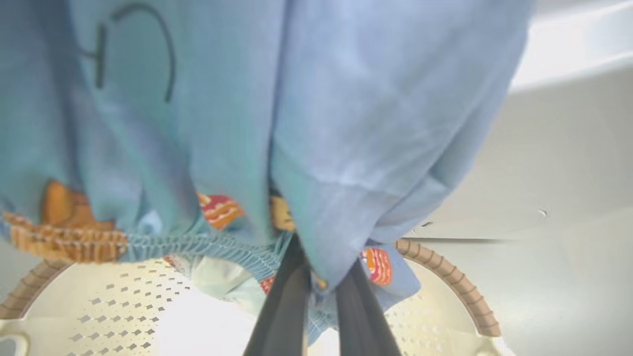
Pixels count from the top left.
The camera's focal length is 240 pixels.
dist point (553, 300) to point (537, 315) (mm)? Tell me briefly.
About 48 millimeters apart.
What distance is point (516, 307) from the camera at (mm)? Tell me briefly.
About 331 millimeters.
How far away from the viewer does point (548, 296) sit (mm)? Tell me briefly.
354 millimeters.
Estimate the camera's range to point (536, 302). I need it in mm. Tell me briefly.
344 millimeters.
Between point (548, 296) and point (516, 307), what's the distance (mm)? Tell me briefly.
I get 75 millimeters.
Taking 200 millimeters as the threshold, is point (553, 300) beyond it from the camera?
yes
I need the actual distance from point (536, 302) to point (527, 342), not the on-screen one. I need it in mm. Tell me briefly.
About 62 millimeters apart.
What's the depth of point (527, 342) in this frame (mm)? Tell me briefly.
It's roughly 316 millimeters from the lens.
